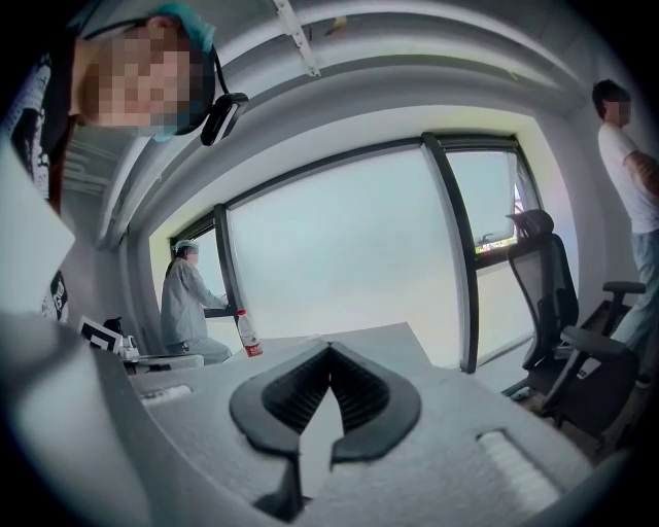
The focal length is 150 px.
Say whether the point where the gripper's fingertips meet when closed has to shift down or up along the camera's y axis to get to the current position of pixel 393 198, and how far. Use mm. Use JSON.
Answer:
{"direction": "up", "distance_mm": 481}

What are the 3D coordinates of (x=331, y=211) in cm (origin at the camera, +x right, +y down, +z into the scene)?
(-0.4, -35.2, 101.0)

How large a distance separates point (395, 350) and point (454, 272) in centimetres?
75.9

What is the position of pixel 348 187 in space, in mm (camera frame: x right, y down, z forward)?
(113, -512, 979)

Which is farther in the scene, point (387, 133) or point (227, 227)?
point (227, 227)

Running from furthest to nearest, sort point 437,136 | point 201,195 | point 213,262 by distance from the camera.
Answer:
point 213,262, point 201,195, point 437,136

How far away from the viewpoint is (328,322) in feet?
3.453

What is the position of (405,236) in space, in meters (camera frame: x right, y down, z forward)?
(0.467, -0.176, 0.927)

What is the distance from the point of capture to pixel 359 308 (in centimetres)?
100.6

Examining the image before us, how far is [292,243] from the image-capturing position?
107.1 centimetres

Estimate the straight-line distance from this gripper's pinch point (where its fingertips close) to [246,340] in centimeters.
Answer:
55.7

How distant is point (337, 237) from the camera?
101.0cm

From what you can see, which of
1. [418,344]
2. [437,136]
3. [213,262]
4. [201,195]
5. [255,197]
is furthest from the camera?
[213,262]

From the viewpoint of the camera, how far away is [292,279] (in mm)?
1086

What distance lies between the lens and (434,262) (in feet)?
2.948

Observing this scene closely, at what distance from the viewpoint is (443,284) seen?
891mm

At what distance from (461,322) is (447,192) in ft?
2.815

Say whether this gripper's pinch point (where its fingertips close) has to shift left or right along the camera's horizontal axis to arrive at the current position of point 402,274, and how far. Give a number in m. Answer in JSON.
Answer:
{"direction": "right", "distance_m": 0.457}

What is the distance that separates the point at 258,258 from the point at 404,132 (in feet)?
4.393

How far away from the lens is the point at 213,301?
1003 millimetres

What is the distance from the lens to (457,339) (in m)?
0.877

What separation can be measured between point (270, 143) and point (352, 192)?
0.583 m

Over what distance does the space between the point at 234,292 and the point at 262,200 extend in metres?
0.754

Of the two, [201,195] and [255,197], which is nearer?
[201,195]

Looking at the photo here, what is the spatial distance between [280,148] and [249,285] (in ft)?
3.286

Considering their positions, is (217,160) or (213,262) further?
(213,262)

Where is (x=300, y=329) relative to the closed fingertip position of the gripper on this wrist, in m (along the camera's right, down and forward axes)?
(-0.229, 0.442, 0.993)
